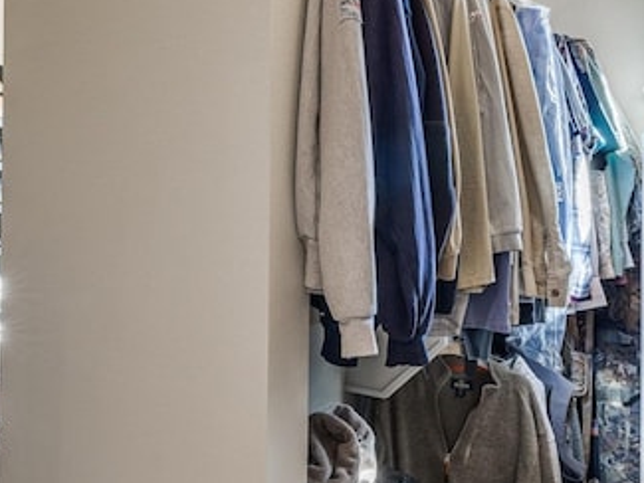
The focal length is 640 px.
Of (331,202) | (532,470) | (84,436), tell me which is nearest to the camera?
(331,202)

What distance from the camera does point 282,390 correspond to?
1.04m

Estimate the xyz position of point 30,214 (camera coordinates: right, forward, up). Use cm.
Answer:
(-67, 140, 6)

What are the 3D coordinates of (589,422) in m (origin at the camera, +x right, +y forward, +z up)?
(0.90, 2.37, -0.63)

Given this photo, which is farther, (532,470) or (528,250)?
(532,470)

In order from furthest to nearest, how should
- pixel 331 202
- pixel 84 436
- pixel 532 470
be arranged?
1. pixel 532 470
2. pixel 84 436
3. pixel 331 202

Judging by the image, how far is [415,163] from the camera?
1.04 metres

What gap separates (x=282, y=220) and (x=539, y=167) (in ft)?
2.28

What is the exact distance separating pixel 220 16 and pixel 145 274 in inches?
18.8

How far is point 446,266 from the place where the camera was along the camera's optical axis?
1165mm

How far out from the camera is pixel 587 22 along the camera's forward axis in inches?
103

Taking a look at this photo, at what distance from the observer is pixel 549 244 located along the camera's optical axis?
1471mm

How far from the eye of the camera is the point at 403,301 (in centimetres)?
104

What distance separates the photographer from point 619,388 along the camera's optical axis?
2.28m

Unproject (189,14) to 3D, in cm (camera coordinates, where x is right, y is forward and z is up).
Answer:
(-24, 111, 40)

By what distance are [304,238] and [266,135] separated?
18cm

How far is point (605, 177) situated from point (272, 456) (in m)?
1.73

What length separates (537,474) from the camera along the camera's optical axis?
1.98m

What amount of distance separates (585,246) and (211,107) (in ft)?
4.06

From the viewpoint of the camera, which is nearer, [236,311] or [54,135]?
[236,311]

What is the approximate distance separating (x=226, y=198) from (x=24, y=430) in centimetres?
81

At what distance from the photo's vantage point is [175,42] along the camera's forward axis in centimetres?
112

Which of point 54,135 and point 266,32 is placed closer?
point 266,32
